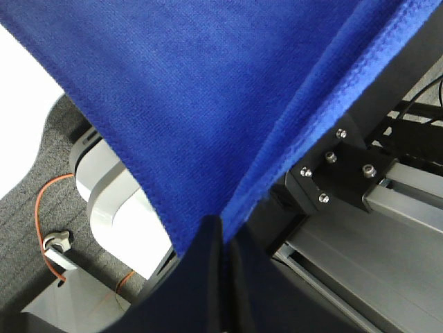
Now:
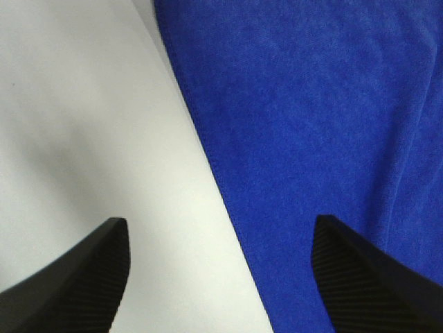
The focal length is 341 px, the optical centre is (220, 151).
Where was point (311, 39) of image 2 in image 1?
out of view
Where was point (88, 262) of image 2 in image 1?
on the gripper
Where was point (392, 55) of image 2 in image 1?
out of view
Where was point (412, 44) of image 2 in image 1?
out of view
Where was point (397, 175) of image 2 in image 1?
out of view
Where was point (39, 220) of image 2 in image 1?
out of view
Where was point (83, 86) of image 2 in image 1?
out of view
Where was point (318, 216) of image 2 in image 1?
on the gripper
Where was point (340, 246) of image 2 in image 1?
on the gripper
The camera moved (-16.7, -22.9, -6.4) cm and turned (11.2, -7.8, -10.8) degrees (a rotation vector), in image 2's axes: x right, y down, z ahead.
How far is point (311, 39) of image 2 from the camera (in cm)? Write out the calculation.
In image 1: out of view, so can't triangulate
Depth ≈ 25.9 cm
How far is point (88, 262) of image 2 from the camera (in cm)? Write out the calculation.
In image 1: it moves with the camera, so can't triangulate
Depth ≈ 8.7 cm
